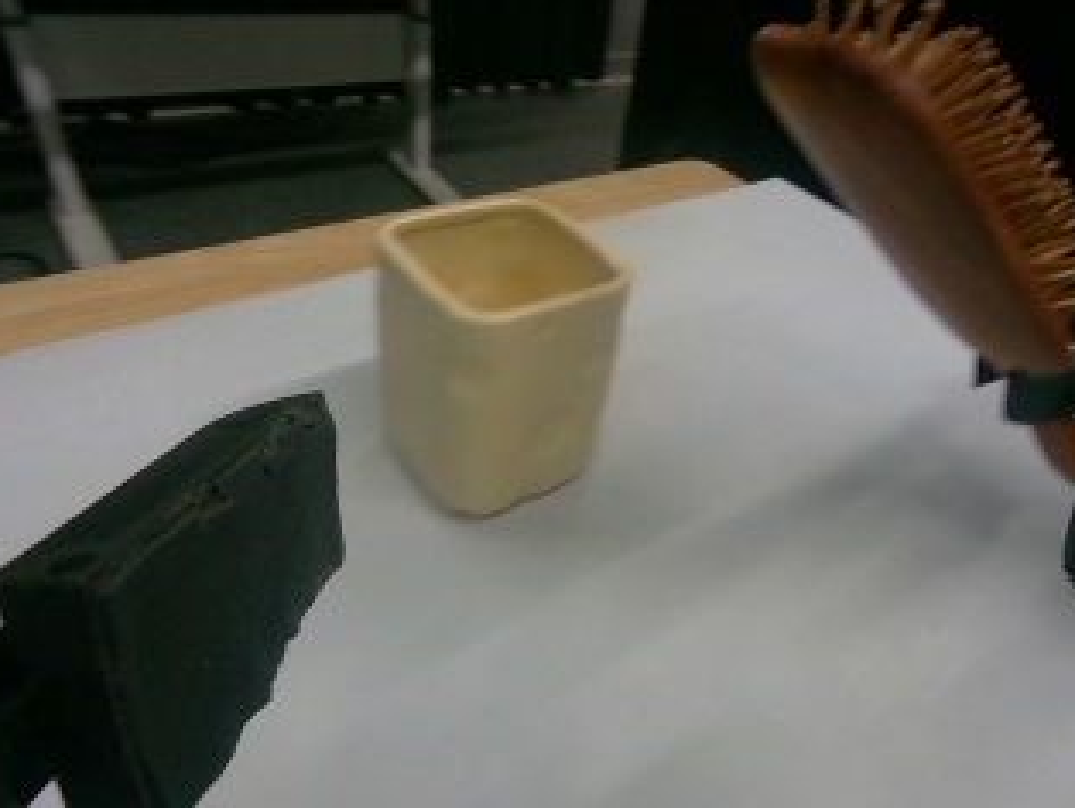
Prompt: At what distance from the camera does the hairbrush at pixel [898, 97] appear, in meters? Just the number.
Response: 0.181

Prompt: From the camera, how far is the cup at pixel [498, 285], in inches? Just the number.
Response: 13.7

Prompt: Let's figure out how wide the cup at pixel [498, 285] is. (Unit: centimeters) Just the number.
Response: 9.7

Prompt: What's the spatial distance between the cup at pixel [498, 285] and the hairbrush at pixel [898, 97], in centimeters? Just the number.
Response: 21.2

